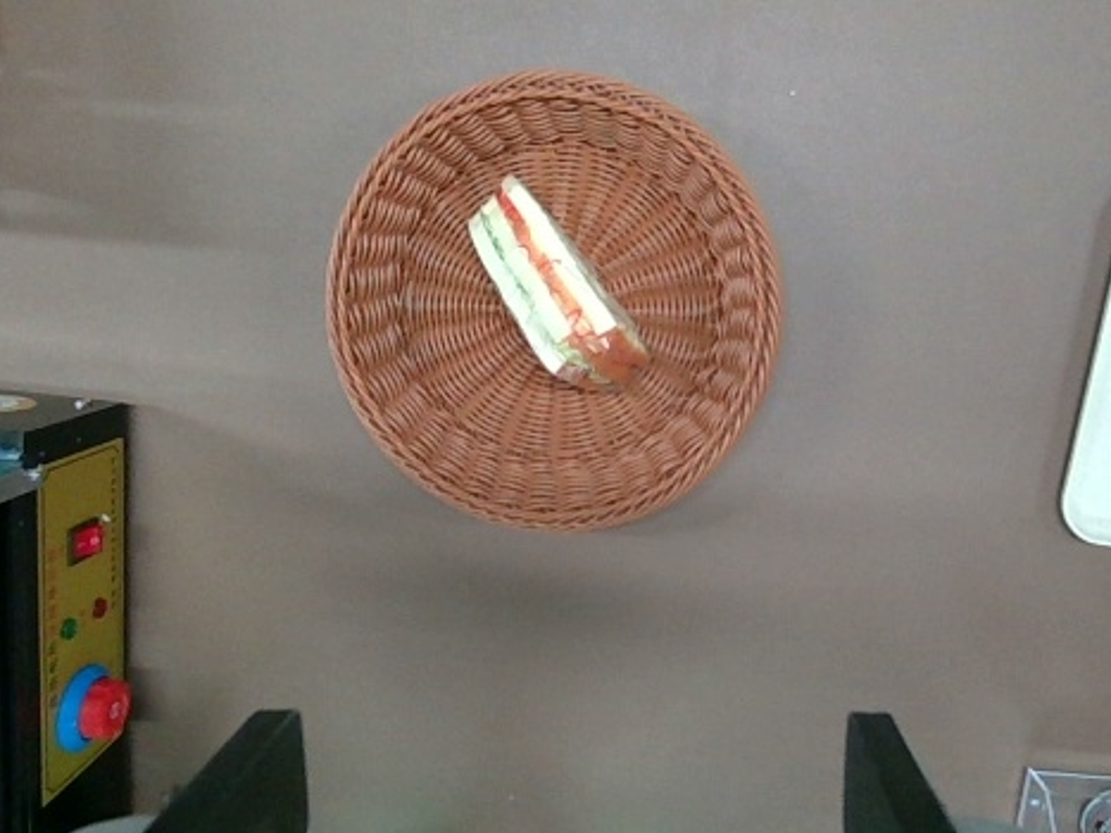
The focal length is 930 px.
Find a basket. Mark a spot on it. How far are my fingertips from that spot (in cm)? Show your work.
Where the fingertips would meet: pixel (582, 727), depth ≈ 16.3 cm
Basket: pixel (398, 360), depth ≈ 63.3 cm
Forward = object depth - fingertip depth = 63.3 - 16.3 = 47.0 cm
Right of the fingertips ≈ -16.1 cm
Down from the fingertips ≈ -10.1 cm
Straight-line distance = sqrt(forward^2 + right^2 + down^2) = sqrt(47.0^2 + (-16.1)^2 + (-10.1)^2) = 50.7 cm
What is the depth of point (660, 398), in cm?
64.6
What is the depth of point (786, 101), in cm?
62.3
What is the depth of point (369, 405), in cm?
60.6
